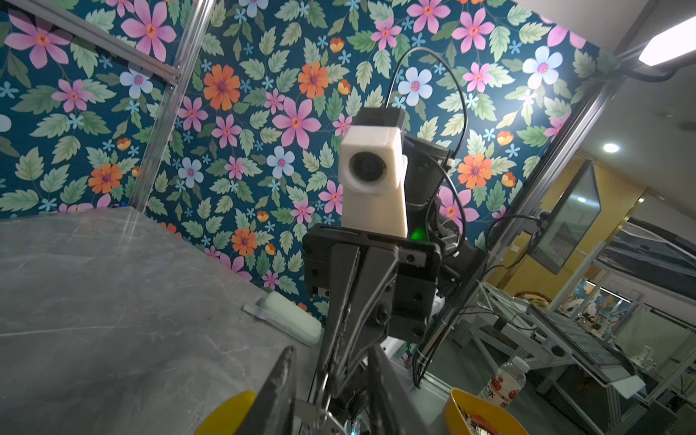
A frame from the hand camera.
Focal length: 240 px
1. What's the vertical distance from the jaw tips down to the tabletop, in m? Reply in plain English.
The drop is 0.358 m.
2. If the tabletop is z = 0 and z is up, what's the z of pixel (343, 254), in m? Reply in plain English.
Its height is 0.371 m.
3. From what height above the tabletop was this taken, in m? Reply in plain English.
The camera is at 0.422 m.
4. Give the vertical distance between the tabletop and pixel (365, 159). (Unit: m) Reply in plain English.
It's 0.429 m up.
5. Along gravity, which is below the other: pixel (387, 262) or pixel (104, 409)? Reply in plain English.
It's pixel (104, 409).
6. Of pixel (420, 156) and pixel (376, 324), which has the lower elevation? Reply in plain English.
Pixel (376, 324) is lower.
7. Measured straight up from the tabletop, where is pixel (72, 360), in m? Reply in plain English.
Its height is 0.000 m.
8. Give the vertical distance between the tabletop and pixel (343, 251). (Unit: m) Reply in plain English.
It's 0.372 m up.
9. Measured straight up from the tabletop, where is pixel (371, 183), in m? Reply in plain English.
Its height is 0.419 m.
